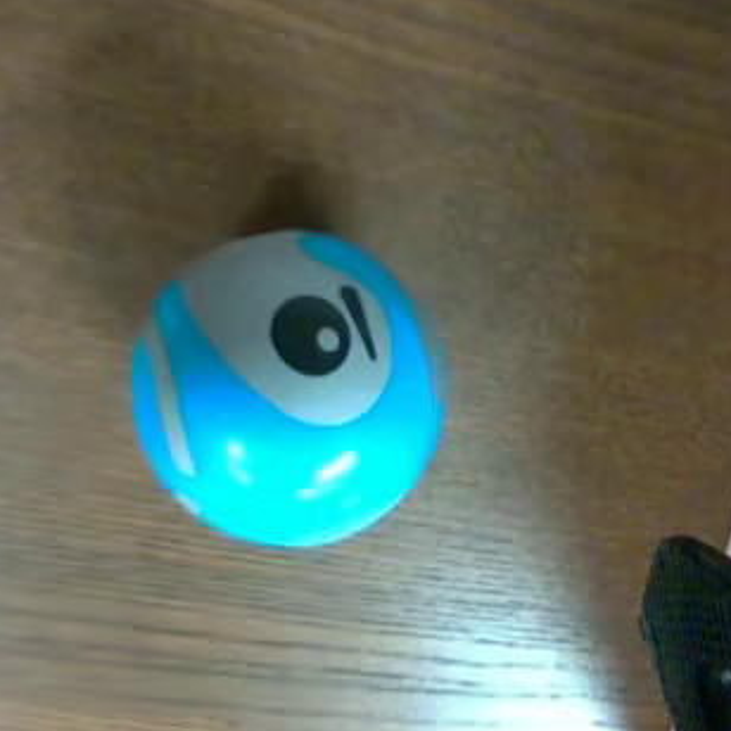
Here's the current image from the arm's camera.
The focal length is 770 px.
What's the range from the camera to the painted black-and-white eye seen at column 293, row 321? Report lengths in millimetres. Maybe 125 mm.
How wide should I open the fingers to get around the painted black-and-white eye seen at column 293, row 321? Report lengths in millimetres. Best guess: 24 mm.
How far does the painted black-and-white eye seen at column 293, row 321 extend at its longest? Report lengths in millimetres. Best guess, 37 mm.
